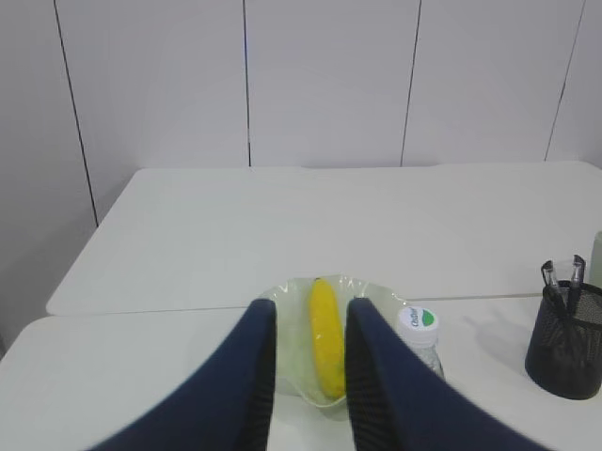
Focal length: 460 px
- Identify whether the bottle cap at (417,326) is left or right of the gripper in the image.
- Right
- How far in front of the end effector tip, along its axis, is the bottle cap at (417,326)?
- 19.0 centimetres
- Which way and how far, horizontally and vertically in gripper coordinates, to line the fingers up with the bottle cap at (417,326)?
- 8.2 centimetres right, 13.1 centimetres down
